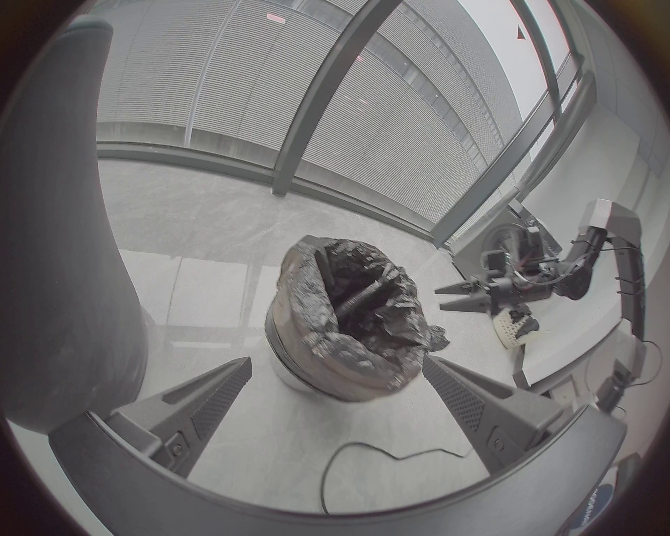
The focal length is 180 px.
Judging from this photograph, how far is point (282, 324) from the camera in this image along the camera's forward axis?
18.2cm

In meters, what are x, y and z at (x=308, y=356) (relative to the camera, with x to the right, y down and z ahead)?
(-0.026, 0.085, 0.163)

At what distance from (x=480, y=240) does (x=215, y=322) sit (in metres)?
1.840

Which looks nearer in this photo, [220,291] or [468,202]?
[220,291]

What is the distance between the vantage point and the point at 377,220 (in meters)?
1.196

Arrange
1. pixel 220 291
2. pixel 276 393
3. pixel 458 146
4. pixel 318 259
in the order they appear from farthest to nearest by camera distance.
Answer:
pixel 458 146, pixel 220 291, pixel 276 393, pixel 318 259

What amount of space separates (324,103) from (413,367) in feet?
2.709

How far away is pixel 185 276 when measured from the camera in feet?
1.137

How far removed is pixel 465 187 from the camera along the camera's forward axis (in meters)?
1.242

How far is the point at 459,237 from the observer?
1.594 m

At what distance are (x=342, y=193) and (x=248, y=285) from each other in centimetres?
82.6

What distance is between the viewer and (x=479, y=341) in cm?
84.7

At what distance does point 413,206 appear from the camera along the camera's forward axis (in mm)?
1280

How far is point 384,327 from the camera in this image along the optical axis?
0.927 ft

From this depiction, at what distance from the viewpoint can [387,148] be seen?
87.5cm

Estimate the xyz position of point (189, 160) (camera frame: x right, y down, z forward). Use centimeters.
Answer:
(-63.7, -47.1, 57.6)

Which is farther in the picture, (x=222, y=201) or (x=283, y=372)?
(x=222, y=201)

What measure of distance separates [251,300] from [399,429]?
1.599 ft

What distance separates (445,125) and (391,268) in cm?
112.5

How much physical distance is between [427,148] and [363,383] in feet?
4.121

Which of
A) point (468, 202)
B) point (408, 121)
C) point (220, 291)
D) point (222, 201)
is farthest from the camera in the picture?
point (468, 202)

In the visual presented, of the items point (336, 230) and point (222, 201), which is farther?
point (336, 230)

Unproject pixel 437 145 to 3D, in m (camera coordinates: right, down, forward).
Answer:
(0.640, -0.771, 0.901)
